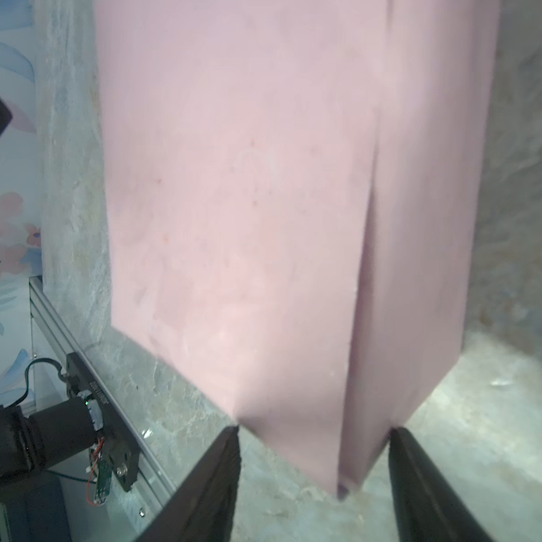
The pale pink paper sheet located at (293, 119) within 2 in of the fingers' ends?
nope
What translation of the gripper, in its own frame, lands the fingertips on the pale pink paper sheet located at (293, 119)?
left: 0.1 in, up: 3.4 in, forward: 0.6 in
